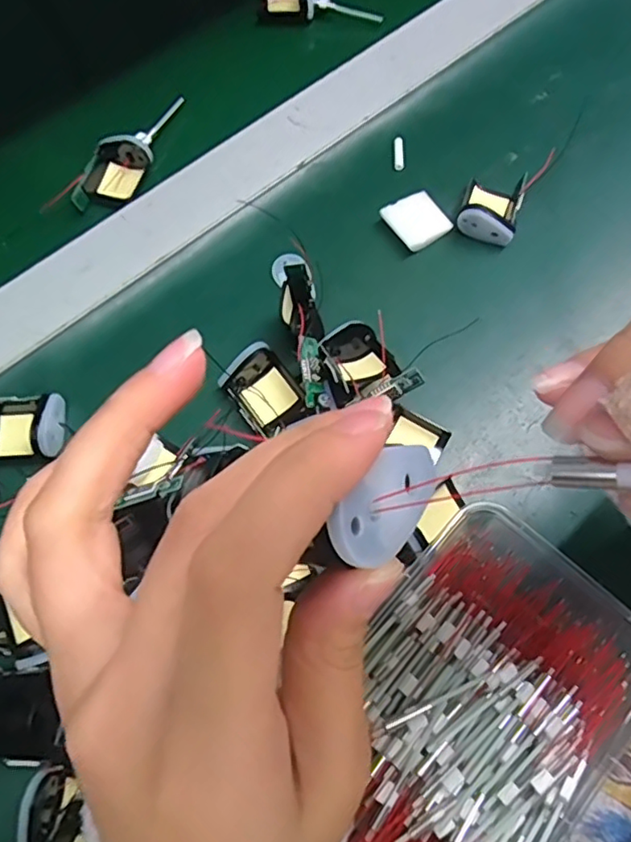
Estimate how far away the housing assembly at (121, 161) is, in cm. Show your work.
Opposite edges: (182, 96), (78, 211)
Physical span ≈ 10.4 cm
Apparent span = √((182 - 78)² + (211 - 96)²) = 155 px
Focal length ≈ 600 px
Distance = focal length · physical span / apparent span = 600 · 10.4 / 155 = 40.3 cm
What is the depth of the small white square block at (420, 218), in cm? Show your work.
Opposite edges: (399, 200), (435, 241)
Physical span ≈ 3.5 cm
Apparent span = √((435 - 399)² + (241 - 200)²) = 55 px
Distance = focal length · physical span / apparent span = 600 · 3.5 / 55 = 38.2 cm
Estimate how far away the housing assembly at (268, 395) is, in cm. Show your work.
Opposite edges: (237, 355), (289, 425)
Physical span ≈ 5.0 cm
Apparent span = √((289 - 237)² + (425 - 355)²) = 87 px
Distance = focal length · physical span / apparent span = 600 · 5.0 / 87 = 34.5 cm
